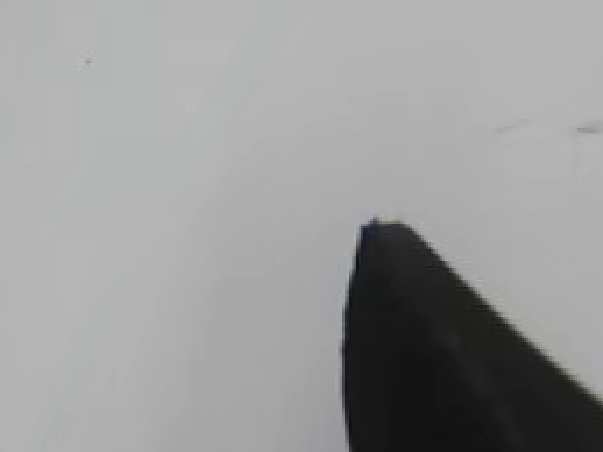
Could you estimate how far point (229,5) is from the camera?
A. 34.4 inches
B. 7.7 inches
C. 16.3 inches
C.

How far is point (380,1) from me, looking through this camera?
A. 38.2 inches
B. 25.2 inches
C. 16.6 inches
C.

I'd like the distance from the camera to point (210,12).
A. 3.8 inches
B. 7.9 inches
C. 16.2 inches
C.

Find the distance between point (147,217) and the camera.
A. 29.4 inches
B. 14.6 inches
B.

